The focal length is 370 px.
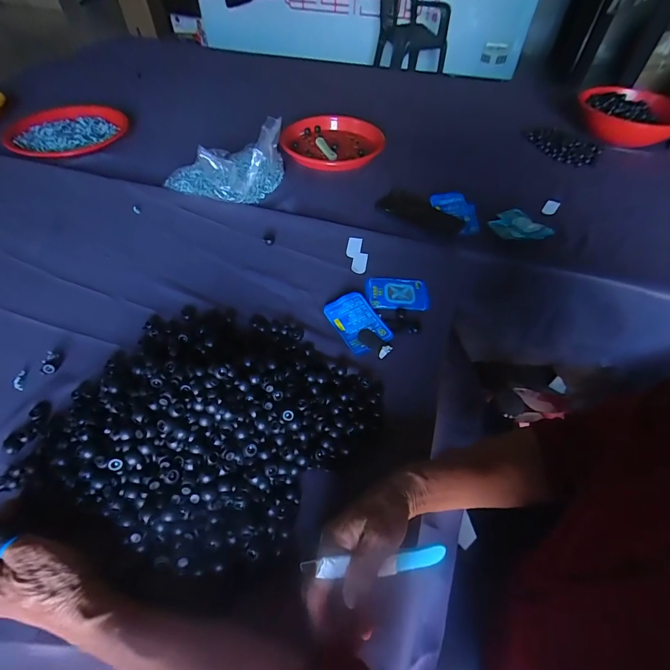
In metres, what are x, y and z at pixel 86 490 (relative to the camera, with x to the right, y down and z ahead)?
(-0.231, 0.144, 0.338)

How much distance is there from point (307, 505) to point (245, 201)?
0.549m

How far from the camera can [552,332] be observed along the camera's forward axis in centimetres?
76.1

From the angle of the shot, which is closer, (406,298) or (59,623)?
(59,623)

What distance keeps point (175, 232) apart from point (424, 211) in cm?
45.2

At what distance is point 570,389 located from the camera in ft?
3.378

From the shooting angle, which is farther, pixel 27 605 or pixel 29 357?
pixel 29 357

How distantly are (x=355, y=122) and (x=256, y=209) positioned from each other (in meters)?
0.409

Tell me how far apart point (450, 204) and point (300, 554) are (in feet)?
2.135

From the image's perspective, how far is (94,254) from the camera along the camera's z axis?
0.588 meters

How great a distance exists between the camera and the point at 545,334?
0.769 metres

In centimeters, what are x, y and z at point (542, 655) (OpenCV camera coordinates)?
(17.7, 27.2, 31.1)

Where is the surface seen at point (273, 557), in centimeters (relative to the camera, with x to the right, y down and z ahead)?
(-5.7, 20.5, 33.5)

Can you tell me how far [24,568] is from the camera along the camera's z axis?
27.6 cm

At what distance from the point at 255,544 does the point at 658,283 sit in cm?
73.7

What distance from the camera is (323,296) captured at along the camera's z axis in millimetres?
559

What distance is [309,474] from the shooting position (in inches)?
15.26

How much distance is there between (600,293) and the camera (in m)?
0.653

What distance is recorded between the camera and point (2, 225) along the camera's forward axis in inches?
24.18

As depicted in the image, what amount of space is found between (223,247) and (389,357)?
13.07 inches

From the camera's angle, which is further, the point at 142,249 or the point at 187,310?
the point at 142,249

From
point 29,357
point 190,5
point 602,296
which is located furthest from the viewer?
point 190,5

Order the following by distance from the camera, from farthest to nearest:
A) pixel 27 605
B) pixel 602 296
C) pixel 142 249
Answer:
pixel 602 296 → pixel 142 249 → pixel 27 605
